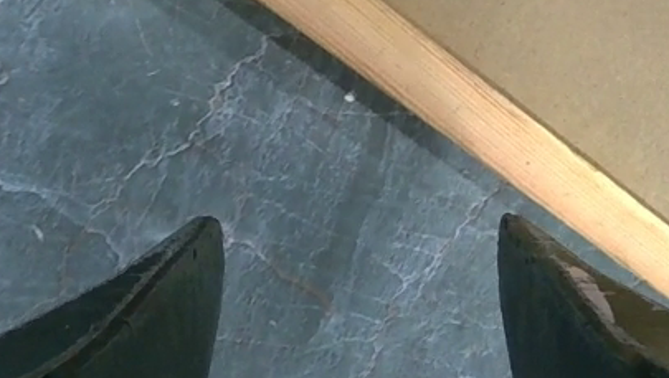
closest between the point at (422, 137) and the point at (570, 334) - The point at (570, 334)
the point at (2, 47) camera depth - 154 mm
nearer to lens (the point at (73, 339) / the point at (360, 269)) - The point at (73, 339)
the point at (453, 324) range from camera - 194 mm
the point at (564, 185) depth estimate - 164 mm
